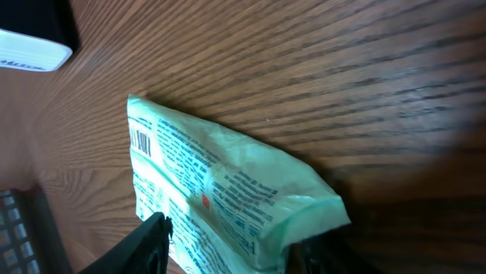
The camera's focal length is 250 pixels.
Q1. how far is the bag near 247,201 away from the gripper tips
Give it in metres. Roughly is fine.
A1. about 0.02 m

